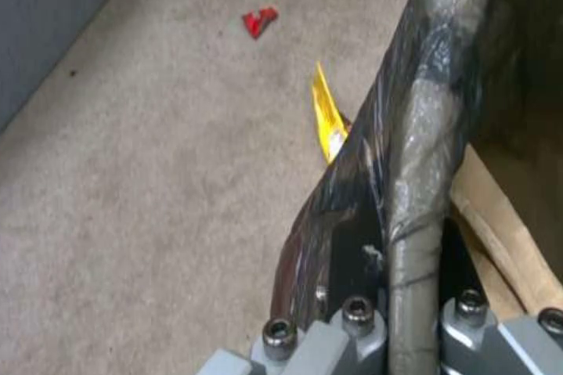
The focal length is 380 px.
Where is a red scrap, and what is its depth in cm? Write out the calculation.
Pixel: (257, 21)
Edges: (247, 29), (270, 7)
Size in the image = sqrt((270 - 247)**2 + (29 - 7)**2) = 32 px
Physical size ~ 6.0 cm
Depth = focal length * physical size / size in the image = 380 * 6.0 / 32 = 71.2 cm
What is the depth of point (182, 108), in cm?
58.9
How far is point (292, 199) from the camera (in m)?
0.51
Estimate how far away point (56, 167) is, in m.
0.52
